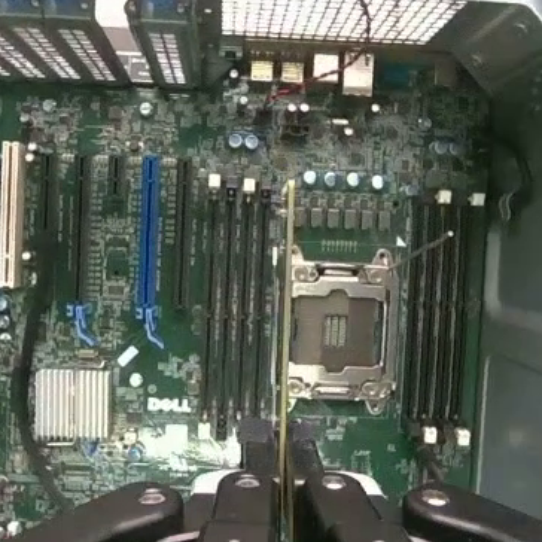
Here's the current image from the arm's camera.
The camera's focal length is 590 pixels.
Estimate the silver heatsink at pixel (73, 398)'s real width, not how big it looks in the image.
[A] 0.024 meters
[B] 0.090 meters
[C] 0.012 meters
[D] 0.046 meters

D

